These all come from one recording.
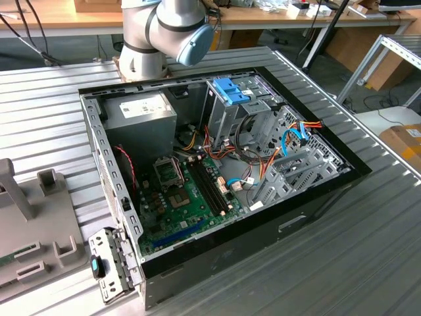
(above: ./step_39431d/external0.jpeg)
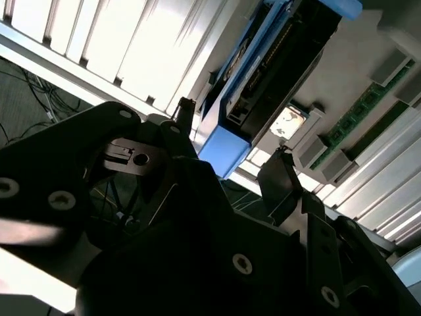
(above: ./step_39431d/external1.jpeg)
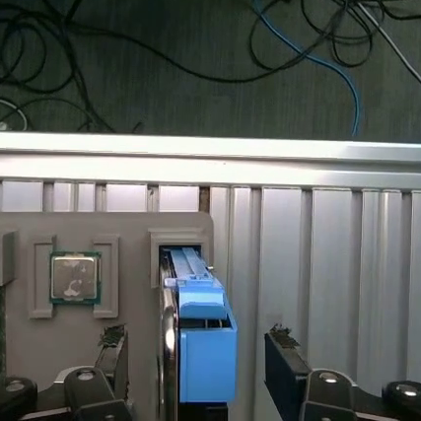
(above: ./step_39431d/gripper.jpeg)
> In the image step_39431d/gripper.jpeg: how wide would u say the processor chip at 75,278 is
Probably around 35 mm.
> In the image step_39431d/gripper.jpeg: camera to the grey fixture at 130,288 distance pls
Somewhere near 289 mm.
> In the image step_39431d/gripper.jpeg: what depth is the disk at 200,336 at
Around 140 mm.
